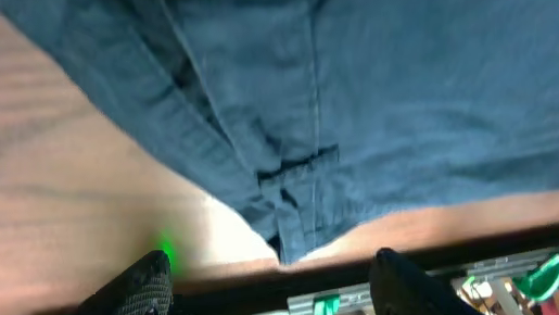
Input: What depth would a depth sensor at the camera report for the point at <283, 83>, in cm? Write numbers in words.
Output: Fifteen centimetres
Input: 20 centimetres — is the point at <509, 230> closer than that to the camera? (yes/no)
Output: No
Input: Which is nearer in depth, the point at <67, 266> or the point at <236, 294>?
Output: The point at <67, 266>
